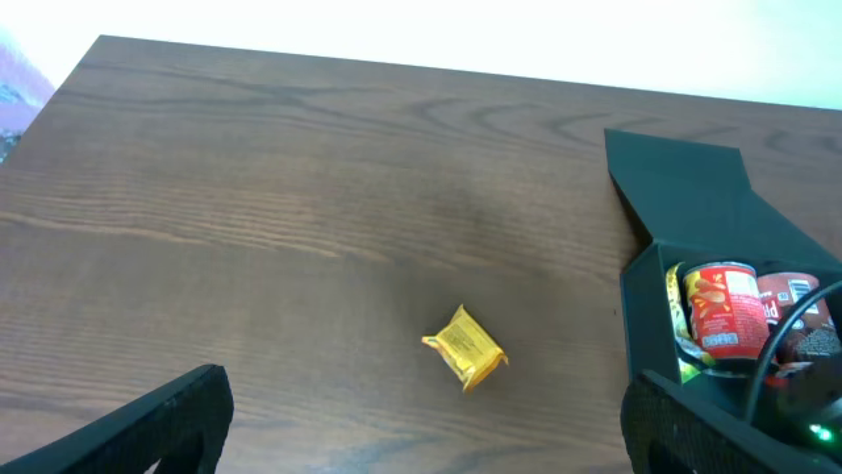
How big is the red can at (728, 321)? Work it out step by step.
True span ≈ 9.9 cm
Edges: (719, 263), (735, 359)
Span in the image = sqrt((735 - 719)^2 + (359 - 263)^2) = 97 px
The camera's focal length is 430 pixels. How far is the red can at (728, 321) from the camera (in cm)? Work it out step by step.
Distance from the camera = focal length * true span / span in the image = 430 * 9.9 / 97 = 43.9 cm
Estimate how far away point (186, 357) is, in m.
0.433
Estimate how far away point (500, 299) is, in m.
0.483
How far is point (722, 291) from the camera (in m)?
0.429
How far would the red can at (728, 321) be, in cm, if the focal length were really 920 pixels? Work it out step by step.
Distance from the camera = focal length * true span / span in the image = 920 * 9.9 / 97 = 93.9 cm
